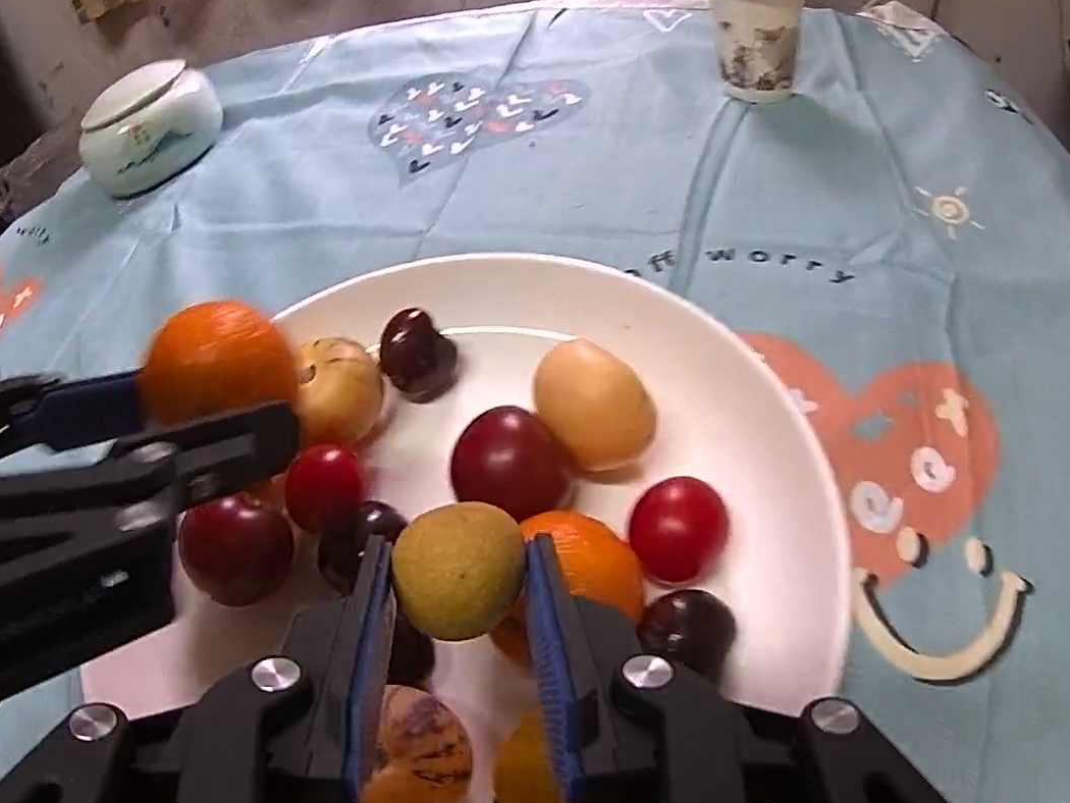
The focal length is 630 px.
Q1. Scrolling through this picture from its lower end, which of the small yellow-green round fruit @ 458,560 or the pale yellow fruit @ 593,399 do you come across first?
A1. The small yellow-green round fruit.

Q2. Pulled directly away from the camera, would the pale yellow fruit @ 593,399 lead the way ahead of the small yellow-green round fruit @ 458,560?
A2. Yes.

